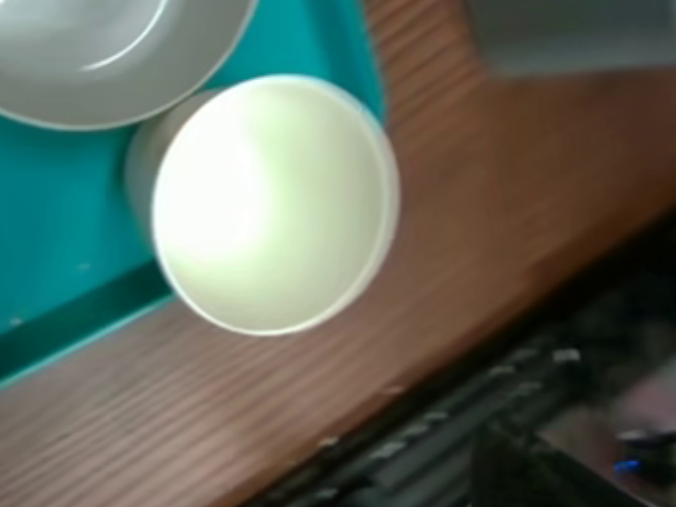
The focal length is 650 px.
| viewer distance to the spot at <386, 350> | 13.1 inches |
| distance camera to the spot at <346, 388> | 12.8 inches |
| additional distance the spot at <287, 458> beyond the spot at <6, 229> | 3.7 inches |
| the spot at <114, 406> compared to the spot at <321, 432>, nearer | the spot at <114, 406> |
